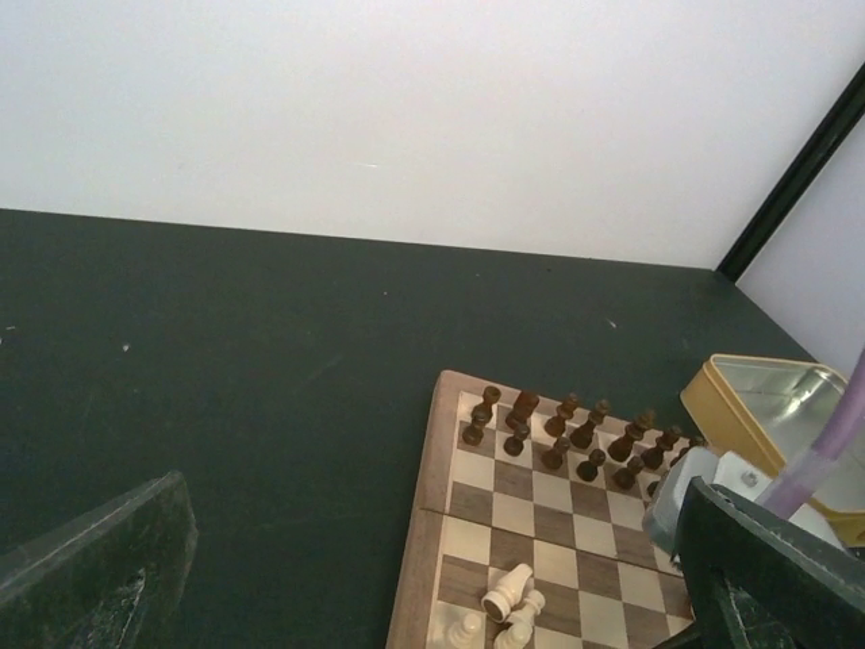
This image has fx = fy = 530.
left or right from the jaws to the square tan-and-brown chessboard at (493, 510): right
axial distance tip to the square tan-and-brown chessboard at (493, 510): 20.7 cm
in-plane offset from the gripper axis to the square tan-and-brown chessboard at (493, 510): right 3.8 cm and down 20.4 cm
